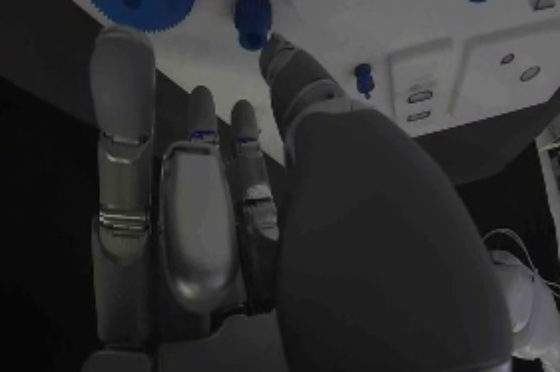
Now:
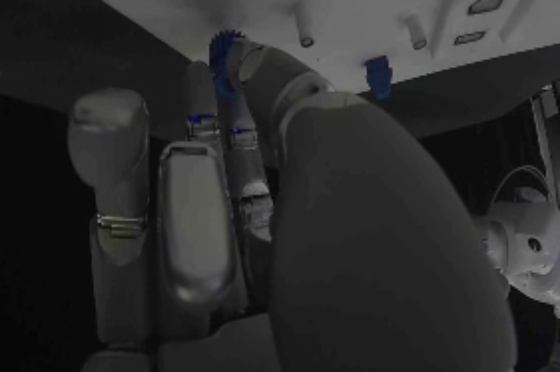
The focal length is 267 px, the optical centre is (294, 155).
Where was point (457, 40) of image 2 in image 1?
[409, 118]
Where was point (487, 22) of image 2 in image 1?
[428, 106]
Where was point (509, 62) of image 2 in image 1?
[472, 129]
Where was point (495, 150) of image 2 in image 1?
[505, 208]
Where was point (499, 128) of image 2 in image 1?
[509, 187]
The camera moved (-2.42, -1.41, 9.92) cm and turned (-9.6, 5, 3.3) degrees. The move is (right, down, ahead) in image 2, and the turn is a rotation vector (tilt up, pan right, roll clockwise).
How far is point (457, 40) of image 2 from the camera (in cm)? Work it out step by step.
Same point in image 1: (409, 118)
Lens distortion: too large to triangulate
Estimated depth ≈ 16.6 cm
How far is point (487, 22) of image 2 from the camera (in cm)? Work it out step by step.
Same point in image 1: (428, 106)
Lens distortion: too large to triangulate
Estimated depth ≈ 14.6 cm
